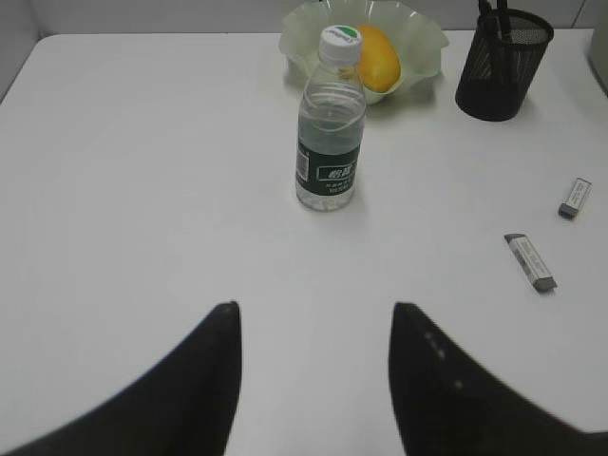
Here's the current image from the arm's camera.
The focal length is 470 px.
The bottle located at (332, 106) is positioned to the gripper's right.
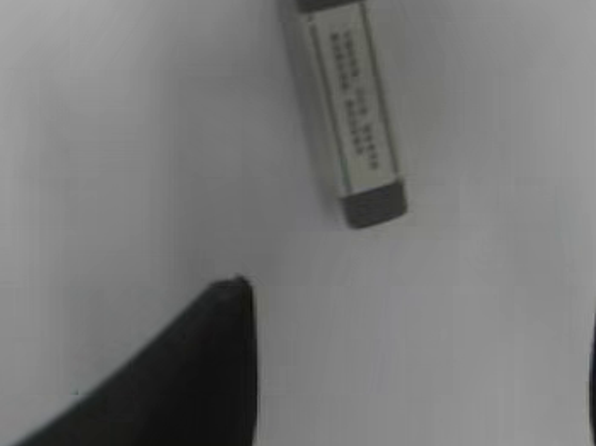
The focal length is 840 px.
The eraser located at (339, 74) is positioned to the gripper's left.
